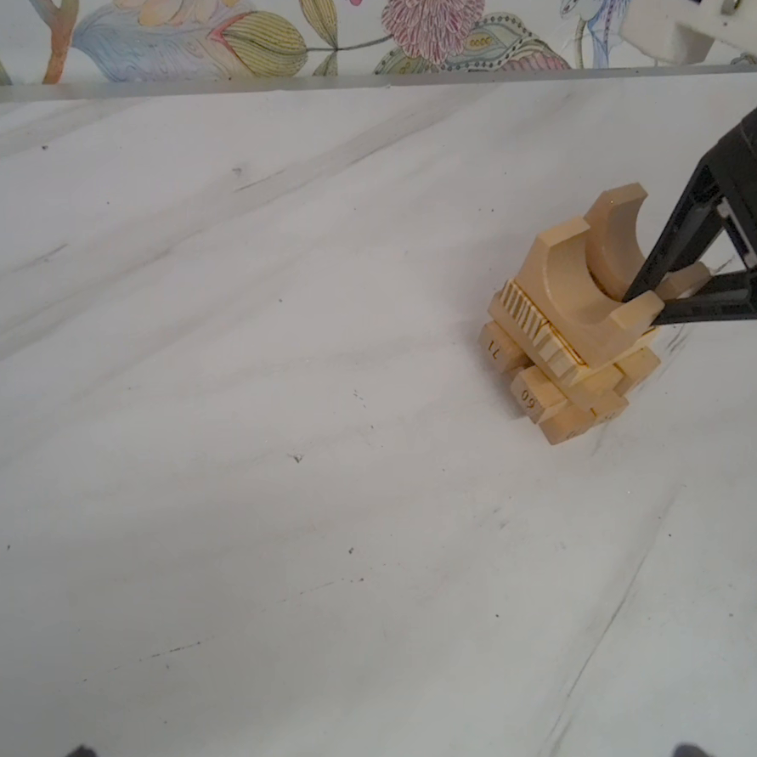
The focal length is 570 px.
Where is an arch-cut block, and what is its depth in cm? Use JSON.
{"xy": [601, 327], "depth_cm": 25.6}
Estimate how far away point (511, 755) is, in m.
0.245
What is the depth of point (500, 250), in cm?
38.6
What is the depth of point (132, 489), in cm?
26.8
